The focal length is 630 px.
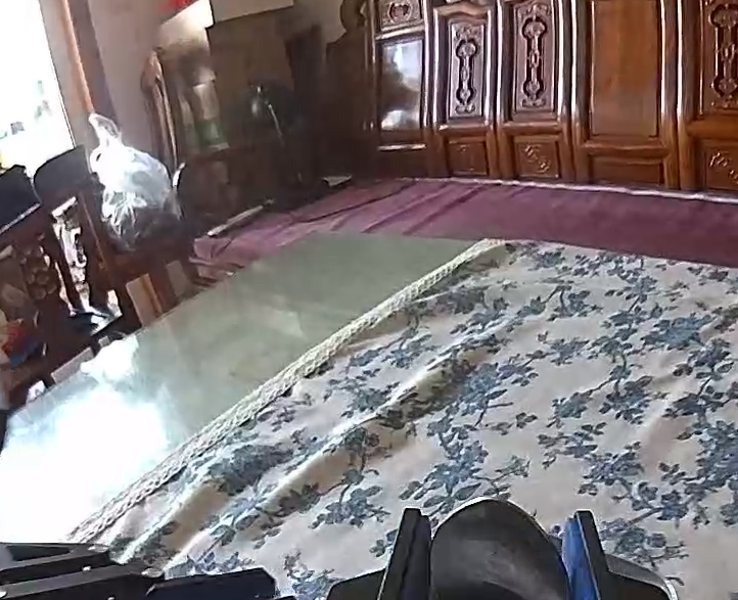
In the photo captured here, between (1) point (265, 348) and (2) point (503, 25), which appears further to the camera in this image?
(2) point (503, 25)

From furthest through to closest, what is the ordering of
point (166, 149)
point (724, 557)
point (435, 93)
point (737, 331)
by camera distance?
point (166, 149)
point (435, 93)
point (737, 331)
point (724, 557)

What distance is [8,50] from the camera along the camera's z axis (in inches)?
82.74

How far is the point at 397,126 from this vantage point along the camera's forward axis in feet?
6.053

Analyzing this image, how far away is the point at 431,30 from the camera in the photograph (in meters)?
1.663

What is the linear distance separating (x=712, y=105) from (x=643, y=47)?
0.209 metres

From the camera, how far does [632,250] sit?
96.0 cm

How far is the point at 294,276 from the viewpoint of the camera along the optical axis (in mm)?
915

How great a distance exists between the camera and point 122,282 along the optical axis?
4.756ft

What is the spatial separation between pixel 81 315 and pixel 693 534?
136.9 cm

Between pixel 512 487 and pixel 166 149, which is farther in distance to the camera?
pixel 166 149

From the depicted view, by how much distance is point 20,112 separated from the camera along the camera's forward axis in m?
2.212

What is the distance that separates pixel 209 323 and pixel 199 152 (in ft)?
4.065

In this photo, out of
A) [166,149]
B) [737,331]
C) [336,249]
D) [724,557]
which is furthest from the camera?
[166,149]

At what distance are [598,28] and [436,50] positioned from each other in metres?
0.506

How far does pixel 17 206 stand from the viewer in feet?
5.296

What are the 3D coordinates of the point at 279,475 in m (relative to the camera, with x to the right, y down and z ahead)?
(-0.074, 0.137, 0.485)

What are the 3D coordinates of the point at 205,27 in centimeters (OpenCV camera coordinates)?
(-54.4, -86.1, 182.3)

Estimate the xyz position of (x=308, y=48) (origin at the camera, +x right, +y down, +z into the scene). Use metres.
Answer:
(-0.237, -0.865, 2.057)

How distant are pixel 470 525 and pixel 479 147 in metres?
1.586

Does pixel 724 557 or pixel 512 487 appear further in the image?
pixel 512 487

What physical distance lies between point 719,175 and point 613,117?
0.281m

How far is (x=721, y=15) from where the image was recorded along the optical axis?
1.056 m
